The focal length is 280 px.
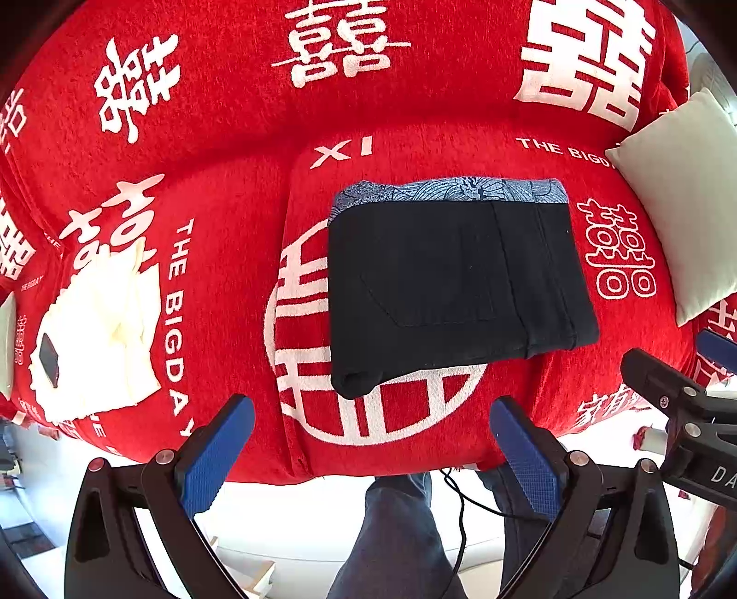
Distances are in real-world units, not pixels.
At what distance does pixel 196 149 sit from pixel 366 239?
1.214ft

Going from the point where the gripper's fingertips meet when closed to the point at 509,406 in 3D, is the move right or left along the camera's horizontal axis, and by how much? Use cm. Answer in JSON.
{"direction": "right", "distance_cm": 5.4}

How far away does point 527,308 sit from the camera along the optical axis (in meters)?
0.242

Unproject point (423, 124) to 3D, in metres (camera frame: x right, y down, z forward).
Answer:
(0.087, -0.318, 0.397)

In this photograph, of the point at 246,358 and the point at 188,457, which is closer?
the point at 188,457

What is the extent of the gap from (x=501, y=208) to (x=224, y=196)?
40.8 cm

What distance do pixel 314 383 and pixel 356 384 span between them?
9.1 cm

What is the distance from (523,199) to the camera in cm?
26.0

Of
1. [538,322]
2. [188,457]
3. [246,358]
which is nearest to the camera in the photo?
[188,457]

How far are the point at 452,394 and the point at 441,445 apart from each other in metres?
0.067

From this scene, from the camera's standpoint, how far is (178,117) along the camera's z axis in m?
0.286

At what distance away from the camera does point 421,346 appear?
239mm

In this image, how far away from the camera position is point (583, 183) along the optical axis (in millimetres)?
349

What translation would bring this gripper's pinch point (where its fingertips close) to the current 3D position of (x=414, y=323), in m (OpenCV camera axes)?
(0.038, -0.026, 0.114)

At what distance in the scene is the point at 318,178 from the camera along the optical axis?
39.4 centimetres

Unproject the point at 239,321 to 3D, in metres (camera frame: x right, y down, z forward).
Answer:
(-0.171, 0.011, 0.340)

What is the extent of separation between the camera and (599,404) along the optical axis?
0.964 feet

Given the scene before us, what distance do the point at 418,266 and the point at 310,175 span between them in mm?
264

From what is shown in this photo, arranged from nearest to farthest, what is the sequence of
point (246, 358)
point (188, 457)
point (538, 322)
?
1. point (188, 457)
2. point (538, 322)
3. point (246, 358)

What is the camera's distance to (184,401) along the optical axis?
1.018 ft

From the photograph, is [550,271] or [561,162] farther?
[561,162]

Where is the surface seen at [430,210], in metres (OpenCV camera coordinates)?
(0.059, -0.103, 0.267)

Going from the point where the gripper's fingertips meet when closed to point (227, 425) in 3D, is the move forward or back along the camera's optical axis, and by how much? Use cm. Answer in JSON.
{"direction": "back", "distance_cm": 4.1}

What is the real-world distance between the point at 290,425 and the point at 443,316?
22.2 centimetres

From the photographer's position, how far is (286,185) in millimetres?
418

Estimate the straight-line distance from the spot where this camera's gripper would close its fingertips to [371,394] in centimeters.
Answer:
18.2
